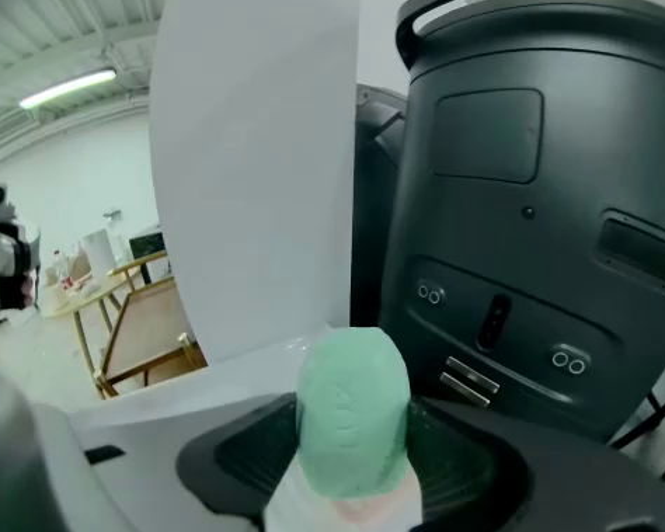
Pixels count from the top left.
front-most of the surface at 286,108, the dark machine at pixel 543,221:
The dark machine at pixel 543,221.
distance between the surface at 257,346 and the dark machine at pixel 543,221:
41.5 cm.
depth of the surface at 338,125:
26.4 cm.
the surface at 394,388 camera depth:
8.4 cm.
